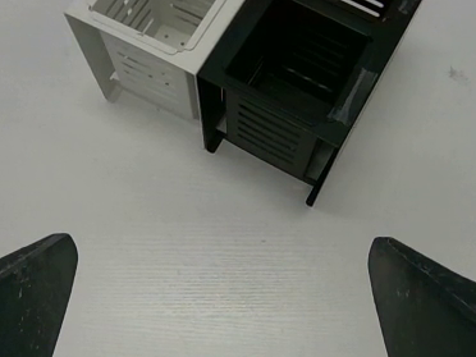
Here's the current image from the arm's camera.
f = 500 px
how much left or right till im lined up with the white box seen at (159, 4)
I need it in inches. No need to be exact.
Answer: left 3
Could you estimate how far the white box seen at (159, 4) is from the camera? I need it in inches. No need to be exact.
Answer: 17
